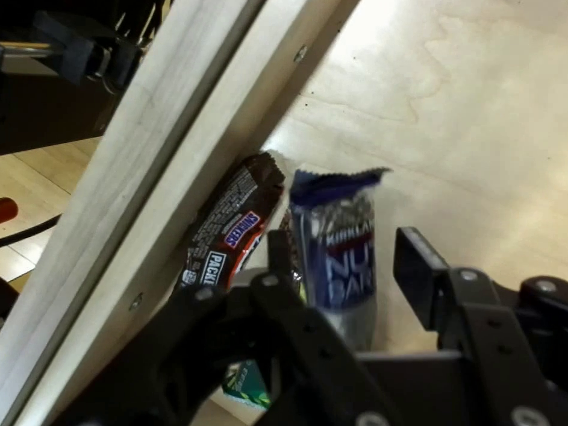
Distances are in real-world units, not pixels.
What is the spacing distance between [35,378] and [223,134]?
14.4cm

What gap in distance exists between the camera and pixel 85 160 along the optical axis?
1038mm

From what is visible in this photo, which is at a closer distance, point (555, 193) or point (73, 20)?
point (73, 20)

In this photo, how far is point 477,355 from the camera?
8.6 centimetres

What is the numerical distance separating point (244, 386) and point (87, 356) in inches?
4.15

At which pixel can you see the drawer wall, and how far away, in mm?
(211, 117), 161 mm

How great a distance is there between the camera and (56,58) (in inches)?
8.01

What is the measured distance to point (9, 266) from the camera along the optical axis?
1142mm

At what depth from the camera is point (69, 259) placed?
16.8 cm

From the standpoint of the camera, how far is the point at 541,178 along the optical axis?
0.24 m

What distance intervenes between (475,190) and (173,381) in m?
0.20

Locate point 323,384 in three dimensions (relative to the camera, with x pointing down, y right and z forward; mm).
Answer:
(30, 7, 77)

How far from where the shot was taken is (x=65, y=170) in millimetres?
1052

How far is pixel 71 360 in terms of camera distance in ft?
0.66

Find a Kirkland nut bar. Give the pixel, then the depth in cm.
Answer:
(337, 232), 15.2 cm

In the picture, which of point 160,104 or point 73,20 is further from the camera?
point 73,20

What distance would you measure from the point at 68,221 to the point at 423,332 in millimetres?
210

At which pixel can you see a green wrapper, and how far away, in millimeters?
[248, 382], 275 millimeters

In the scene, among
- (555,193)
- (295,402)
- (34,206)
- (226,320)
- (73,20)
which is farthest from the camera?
(34,206)

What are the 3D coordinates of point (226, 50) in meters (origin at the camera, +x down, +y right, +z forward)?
(-0.054, -0.019, 0.146)
